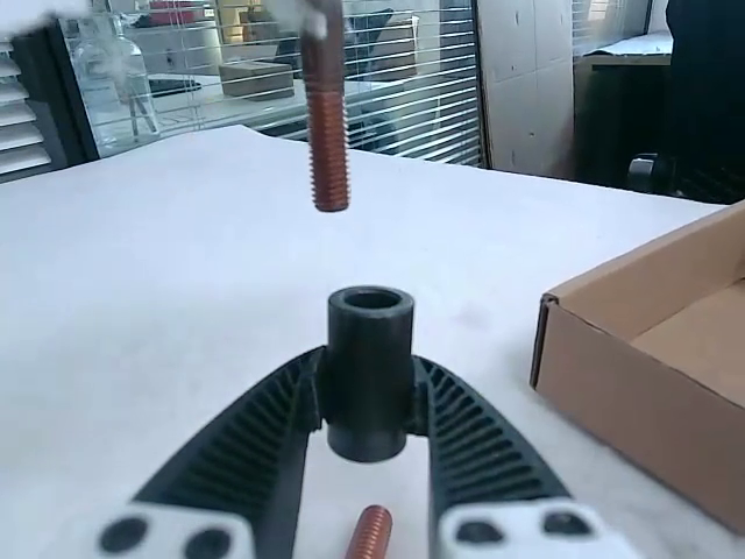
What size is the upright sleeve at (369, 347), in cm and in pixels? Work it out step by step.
True span ≈ 4.1 cm
Endpoints: (366, 461), (371, 286)
Span in the image = √((371 - 366)² + (461 - 286)²) = 175 px
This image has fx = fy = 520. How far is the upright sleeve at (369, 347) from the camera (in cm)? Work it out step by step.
Depth = focal length · true span / span in the image = 520 · 4.1 / 175 = 12.2 cm
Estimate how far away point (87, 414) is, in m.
0.20
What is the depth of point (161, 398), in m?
0.21
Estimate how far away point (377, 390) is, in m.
0.12
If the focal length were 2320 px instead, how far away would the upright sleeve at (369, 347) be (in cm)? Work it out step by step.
Depth = focal length · true span / span in the image = 2320 · 4.1 / 175 = 54.4 cm
